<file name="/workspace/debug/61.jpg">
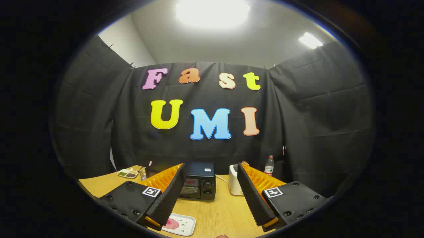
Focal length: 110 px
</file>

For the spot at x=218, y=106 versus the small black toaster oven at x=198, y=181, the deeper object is the spot at x=218, y=106.
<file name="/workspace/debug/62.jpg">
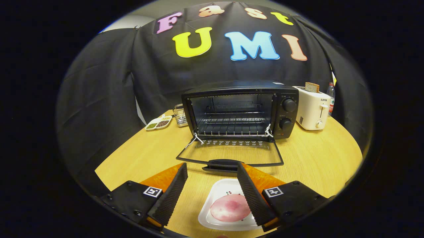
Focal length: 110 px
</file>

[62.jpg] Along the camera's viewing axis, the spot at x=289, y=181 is 171 mm out.
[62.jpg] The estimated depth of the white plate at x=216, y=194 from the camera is 180 mm.
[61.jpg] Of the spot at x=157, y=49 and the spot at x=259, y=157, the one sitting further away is the spot at x=157, y=49.
